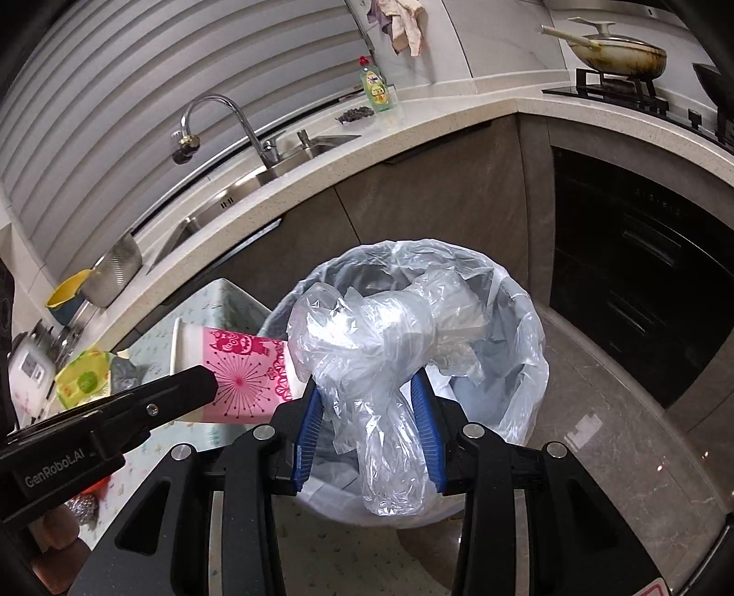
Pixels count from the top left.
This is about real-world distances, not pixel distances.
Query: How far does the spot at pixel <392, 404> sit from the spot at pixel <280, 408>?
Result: Best guess: 4.0 centimetres.
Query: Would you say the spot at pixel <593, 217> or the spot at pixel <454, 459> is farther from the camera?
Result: The spot at pixel <593, 217> lies farther out.
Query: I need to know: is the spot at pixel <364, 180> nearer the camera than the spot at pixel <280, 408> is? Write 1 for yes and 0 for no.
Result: 0
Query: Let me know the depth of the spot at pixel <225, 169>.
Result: About 83.0 centimetres from the camera.
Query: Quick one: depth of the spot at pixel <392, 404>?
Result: 10.1 centimetres or so.
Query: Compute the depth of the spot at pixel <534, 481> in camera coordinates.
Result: The camera is 5.9 centimetres from the spot at pixel <534, 481>.
